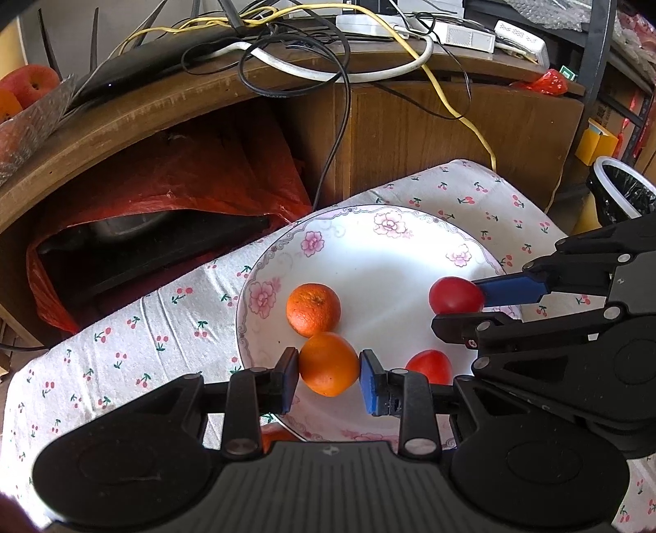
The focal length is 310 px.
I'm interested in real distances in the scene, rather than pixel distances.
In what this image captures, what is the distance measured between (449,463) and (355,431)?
108 mm

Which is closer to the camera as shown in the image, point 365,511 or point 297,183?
point 365,511

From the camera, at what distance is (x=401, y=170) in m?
0.303

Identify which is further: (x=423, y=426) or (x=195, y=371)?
(x=195, y=371)

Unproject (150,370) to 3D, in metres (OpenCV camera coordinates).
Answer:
(-0.127, 0.061, 0.185)

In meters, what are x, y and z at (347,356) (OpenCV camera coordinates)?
(0.009, 0.035, 0.145)

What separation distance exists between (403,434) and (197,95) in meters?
0.219

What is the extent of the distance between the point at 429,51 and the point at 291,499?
0.312m

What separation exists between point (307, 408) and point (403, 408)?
9.4cm

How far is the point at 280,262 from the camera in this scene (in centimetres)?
21.5

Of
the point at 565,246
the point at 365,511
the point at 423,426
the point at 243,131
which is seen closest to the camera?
the point at 365,511

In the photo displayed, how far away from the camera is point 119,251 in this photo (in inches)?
11.64

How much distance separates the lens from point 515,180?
37.7 cm

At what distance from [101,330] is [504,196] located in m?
0.405

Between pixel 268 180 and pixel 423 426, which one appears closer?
pixel 423 426

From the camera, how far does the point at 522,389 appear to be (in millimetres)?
79

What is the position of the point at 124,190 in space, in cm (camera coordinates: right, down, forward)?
(-20.2, -9.2, 24.3)

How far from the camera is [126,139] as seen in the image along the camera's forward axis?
6.23 inches

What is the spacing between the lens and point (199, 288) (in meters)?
0.226

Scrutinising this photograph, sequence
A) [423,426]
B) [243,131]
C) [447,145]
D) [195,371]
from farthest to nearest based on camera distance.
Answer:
1. [243,131]
2. [447,145]
3. [195,371]
4. [423,426]

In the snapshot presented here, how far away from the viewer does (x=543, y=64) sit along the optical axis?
1.146 feet

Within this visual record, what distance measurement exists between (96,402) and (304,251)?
0.659 feet

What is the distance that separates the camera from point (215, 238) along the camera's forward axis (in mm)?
318
